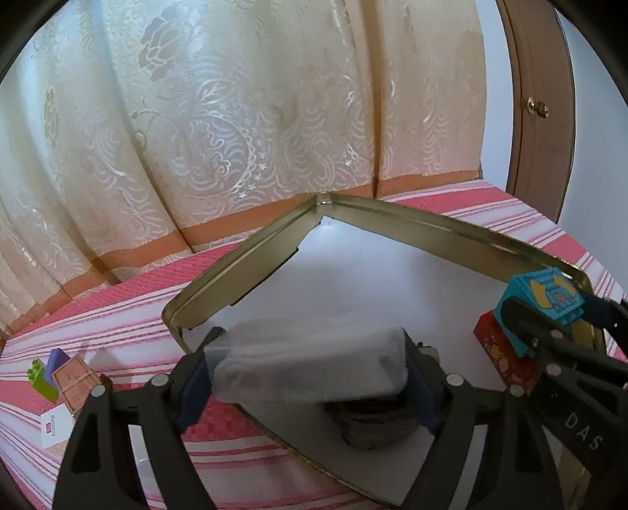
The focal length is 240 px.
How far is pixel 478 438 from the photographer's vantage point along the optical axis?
8.6 cm

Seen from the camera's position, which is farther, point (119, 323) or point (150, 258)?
point (150, 258)

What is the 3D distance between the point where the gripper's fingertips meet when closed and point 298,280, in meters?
0.089

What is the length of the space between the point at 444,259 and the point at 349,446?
179 mm

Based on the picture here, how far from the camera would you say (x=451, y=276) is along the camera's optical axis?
0.610ft

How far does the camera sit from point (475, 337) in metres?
0.138

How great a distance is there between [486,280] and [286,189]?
0.243 m

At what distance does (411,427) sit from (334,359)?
56 millimetres

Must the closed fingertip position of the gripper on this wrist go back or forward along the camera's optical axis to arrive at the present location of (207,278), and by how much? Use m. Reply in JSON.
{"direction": "forward", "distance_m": 0.040}

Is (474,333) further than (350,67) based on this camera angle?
No

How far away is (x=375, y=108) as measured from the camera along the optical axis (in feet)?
0.793

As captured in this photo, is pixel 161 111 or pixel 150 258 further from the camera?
pixel 150 258

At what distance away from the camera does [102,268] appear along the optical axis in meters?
0.268

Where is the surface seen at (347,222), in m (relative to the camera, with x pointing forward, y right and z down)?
(0.251, 0.043, -0.050)

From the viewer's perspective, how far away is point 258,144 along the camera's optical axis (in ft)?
0.765

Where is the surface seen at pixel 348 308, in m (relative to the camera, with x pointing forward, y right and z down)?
(0.182, 0.032, 0.031)

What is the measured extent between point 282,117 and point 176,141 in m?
0.122

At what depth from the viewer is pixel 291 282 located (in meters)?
0.215

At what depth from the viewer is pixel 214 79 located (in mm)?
168

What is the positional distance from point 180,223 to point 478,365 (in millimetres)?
337

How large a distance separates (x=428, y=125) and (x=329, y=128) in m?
0.153

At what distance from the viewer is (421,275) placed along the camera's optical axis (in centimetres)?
19.3

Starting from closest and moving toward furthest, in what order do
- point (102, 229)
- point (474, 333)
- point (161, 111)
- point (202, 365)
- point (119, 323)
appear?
point (202, 365)
point (474, 333)
point (161, 111)
point (119, 323)
point (102, 229)

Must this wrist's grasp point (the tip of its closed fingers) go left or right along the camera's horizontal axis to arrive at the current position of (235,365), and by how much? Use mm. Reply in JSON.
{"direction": "left", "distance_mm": 29}

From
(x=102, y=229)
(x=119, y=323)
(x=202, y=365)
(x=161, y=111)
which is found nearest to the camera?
(x=202, y=365)

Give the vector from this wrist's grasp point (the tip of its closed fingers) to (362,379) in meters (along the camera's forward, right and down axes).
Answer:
(-0.047, 0.021, 0.008)

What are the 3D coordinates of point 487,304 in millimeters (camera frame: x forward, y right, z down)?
(156, 149, 30)
